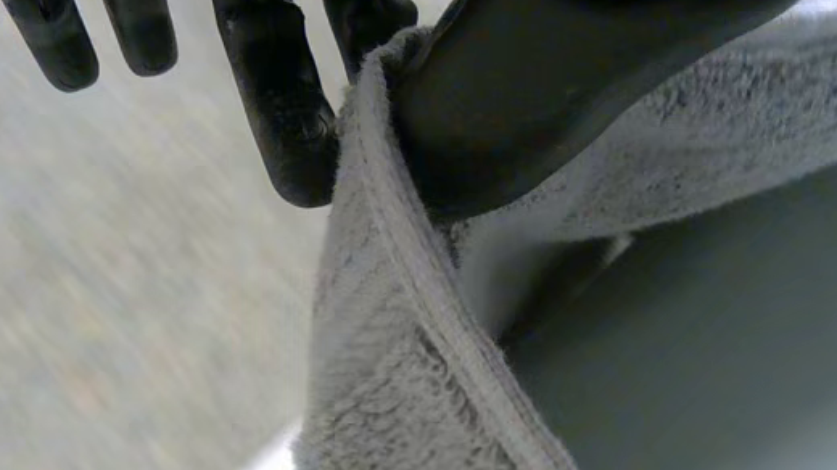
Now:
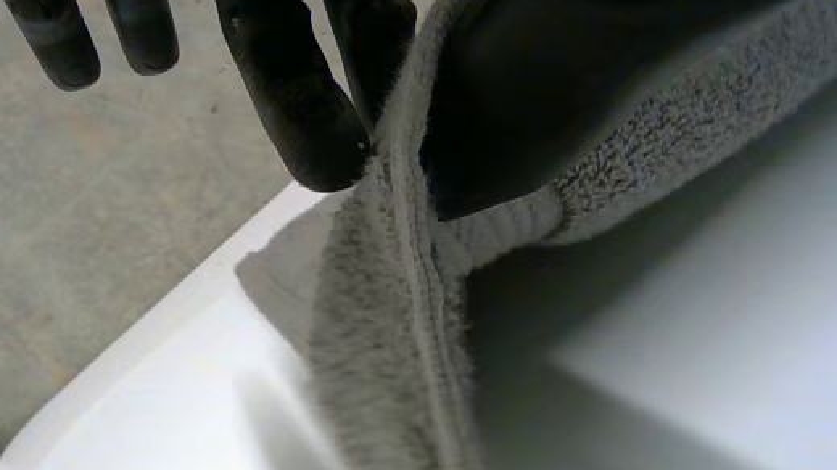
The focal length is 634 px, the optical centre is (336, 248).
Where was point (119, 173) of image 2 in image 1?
[111, 425]
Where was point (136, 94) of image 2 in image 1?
[137, 344]
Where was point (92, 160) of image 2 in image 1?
[84, 411]
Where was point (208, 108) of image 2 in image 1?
[209, 359]
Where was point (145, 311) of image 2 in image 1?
out of view
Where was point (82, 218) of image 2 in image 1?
out of view
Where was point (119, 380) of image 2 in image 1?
out of view
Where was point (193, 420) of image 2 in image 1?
out of view
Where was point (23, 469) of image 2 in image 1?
out of view
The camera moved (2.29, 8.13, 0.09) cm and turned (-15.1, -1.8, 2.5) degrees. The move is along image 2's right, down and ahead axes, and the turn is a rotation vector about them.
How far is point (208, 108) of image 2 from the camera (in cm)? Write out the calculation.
Match in image 1: (209, 359)
Lens distortion: small
Without the rotation = (209, 359) rotated by (15.1, 1.8, -2.5) degrees = (232, 195)
Shift in y = 195 - 108 = 87 px
Pixels from centre = 195 - 248 = -53 px
Depth = (focal length · move down - pixels from centre · move ahead) / shift = (634 · 8.13 - (-53) · 0.09) / 87 = (5154.42 - (-4.77)) / 87 = 5159.19 / 87 = 59.3 cm
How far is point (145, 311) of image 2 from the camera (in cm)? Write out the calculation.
Match in image 1: out of view, so can't triangulate
Depth by eye ≈ 59.4 cm
